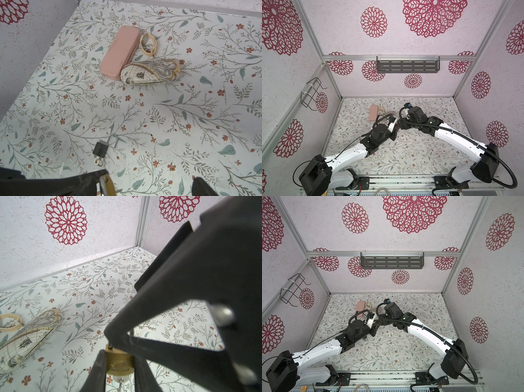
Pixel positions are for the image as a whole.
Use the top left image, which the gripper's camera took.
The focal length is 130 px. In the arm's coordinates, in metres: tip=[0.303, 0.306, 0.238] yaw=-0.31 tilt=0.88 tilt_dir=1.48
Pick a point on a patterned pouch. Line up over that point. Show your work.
Patterned pouch: pixel (151, 72)
Going straight down, the gripper lands at: (168, 172)
Error right in the picture: about -0.024 m
Error up in the picture: about 0.218 m
Picture right, in the arm's axes = (cos(yaw), sin(yaw)) = (cos(-0.31), sin(-0.31)) = (0.952, -0.305)
Picture up, in the arm's axes = (-sin(yaw), cos(yaw)) = (0.305, 0.952)
Move = error right * picture right + error up * picture up = -0.024 * (0.952, -0.305) + 0.218 * (0.305, 0.952) = (0.044, 0.215) m
Goal = tip + move = (0.303, 0.306) + (0.044, 0.215) = (0.347, 0.521) m
Distance to move = sqrt(0.044^2 + 0.215^2) = 0.219 m
Lined up to begin with (within 0.02 m)? 0.219 >= 0.02, so no
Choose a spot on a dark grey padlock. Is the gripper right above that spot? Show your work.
Dark grey padlock: pixel (100, 149)
Going straight down, the gripper lands at: (168, 172)
Error right in the picture: about -0.163 m
Error up in the picture: about 0.050 m
Picture right, in the arm's axes = (cos(yaw), sin(yaw)) = (cos(-0.31), sin(-0.31)) = (0.952, -0.305)
Picture up, in the arm's axes = (-sin(yaw), cos(yaw)) = (0.305, 0.952)
Move = error right * picture right + error up * picture up = -0.163 * (0.952, -0.305) + 0.050 * (0.305, 0.952) = (-0.140, 0.097) m
Goal = tip + move = (0.303, 0.306) + (-0.140, 0.097) = (0.163, 0.403) m
Distance to move = sqrt((-0.140)^2 + 0.097^2) = 0.170 m
Lined up (within 0.02 m)? 0.170 >= 0.02, so no
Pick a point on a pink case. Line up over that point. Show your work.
Pink case: pixel (119, 55)
Going straight down, the gripper lands at: (168, 172)
Error right in the picture: about -0.115 m
Error up in the picture: about 0.290 m
Picture right, in the arm's axes = (cos(yaw), sin(yaw)) = (cos(-0.31), sin(-0.31)) = (0.952, -0.305)
Picture up, in the arm's axes = (-sin(yaw), cos(yaw)) = (0.305, 0.952)
Move = error right * picture right + error up * picture up = -0.115 * (0.952, -0.305) + 0.290 * (0.305, 0.952) = (-0.021, 0.311) m
Goal = tip + move = (0.303, 0.306) + (-0.021, 0.311) = (0.282, 0.617) m
Distance to move = sqrt((-0.021)^2 + 0.311^2) = 0.312 m
Lined up to begin with (within 0.02 m)? 0.312 >= 0.02, so no
